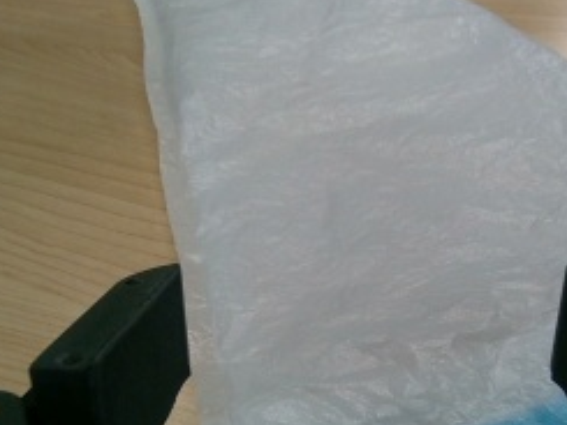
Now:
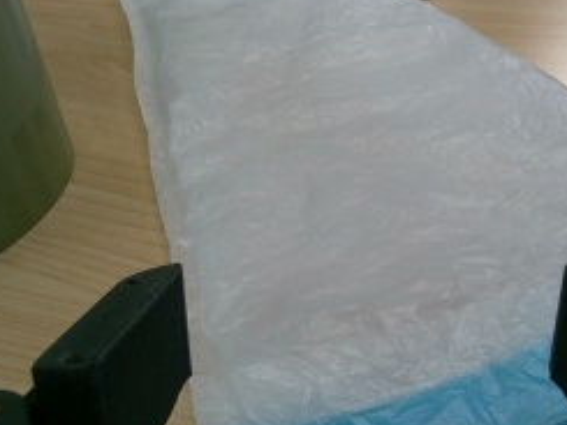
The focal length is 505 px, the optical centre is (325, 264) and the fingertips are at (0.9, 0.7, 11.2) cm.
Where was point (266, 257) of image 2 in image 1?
[284, 276]
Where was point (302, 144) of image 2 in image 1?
[322, 148]
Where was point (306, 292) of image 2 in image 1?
[328, 317]
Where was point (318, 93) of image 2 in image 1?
[339, 91]
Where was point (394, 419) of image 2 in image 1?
out of view
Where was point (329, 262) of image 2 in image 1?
[353, 283]
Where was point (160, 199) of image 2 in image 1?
[170, 207]
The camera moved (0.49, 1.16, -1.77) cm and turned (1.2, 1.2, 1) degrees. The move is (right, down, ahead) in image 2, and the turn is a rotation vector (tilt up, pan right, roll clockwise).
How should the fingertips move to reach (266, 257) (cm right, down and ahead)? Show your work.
Match in image 1: (284, 276)
Lens distortion: small
Corrected for the turn = (284, 276) rotated by (-1.2, -1.2, -1) degrees = (274, 287)
Parallax in y = 287 − 257 = 30 px
Pixels from centre = 287 − 264 = 23 px
Depth = (focal length × move down − pixels from centre × move ahead) / parallax = (505 × 1.16 − 23 × (-1.77)) / 30 = (585.8 − (-40.71)) / 30 = 626.51 / 30 = 20.9 cm
Right of the camera = (x − centre x) × depth / focal length = (266 − 325) × 20.9 / 505 = -2.4 cm
Down from the camera = (y − centre y) × depth / focal length = (257 − 264) × 20.9 / 505 = -0.3 cm
From the fingertips = (right, down, depth) − fingertips = (-2.4, -0.3, 20.9) − (0.9, 0.7, 11.2) = (-3.3, -1.0, 9.7) cm
If I closed now, would that point be between the fingertips? no
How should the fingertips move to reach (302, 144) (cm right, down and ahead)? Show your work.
Match in image 1: (322, 148)
Lens distortion: small
Corrected for the turn = (322, 148) rotated by (-1.2, -1.2, -1) degrees = (310, 159)
Parallax in y = 159 − 144 = 15 px
Pixels from centre = 159 − 264 = -105 px
Depth = (focal length × move down − pixels from centre × move ahead) / parallax = (505 × 1.16 − (-105) × (-1.77)) / 15 = (585.8 − 185.85) / 15 = 399.95 / 15 = 26.7 cm
Right of the camera = (x − centre x) × depth / focal length = (302 − 325) × 26.7 / 505 = -1.2 cm
Down from the camera = (y − centre y) × depth / focal length = (144 − 264) × 26.7 / 505 = -6.3 cm
From the fingertips = (right, down, depth) − fingertips = (-1.2, -6.3, 26.7) − (0.9, 0.7, 11.2) = (-2.1, -7.0, 15.5) cm
If I closed now, would that point be between the fingertips? no
